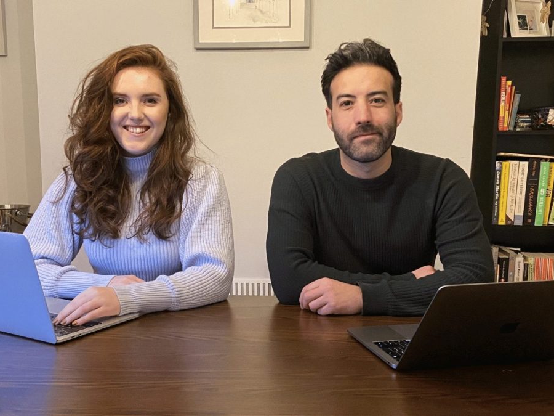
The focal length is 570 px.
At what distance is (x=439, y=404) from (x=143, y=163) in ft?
3.45

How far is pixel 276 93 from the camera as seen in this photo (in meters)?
2.50

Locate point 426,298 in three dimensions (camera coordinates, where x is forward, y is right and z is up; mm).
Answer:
(1276, 335, -203)

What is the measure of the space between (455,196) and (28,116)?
2.21 metres

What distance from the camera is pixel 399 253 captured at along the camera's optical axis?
5.15ft

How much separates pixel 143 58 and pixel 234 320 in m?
0.78

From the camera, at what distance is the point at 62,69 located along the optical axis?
249 cm

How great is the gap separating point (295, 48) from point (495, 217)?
1161 millimetres

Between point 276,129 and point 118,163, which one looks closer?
point 118,163

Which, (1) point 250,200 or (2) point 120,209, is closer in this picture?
(2) point 120,209

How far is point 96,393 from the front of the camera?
82cm

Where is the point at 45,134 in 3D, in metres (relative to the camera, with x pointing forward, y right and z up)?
(2.53, -1.04, 0.33)

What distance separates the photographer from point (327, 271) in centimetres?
141

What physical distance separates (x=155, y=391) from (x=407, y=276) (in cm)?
76

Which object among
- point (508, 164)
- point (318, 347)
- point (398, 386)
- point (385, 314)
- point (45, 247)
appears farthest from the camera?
point (508, 164)

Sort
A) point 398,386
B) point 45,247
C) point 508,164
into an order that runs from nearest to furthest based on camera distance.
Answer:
point 398,386 → point 45,247 → point 508,164

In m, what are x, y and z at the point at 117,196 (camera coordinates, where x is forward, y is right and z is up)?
(1.52, -0.43, 0.03)

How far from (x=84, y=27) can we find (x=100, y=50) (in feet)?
0.37

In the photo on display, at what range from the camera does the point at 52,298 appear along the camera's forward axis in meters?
1.32

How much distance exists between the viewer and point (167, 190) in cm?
150

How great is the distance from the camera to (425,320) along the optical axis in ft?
2.66

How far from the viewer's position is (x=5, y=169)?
286cm

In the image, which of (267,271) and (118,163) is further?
(267,271)
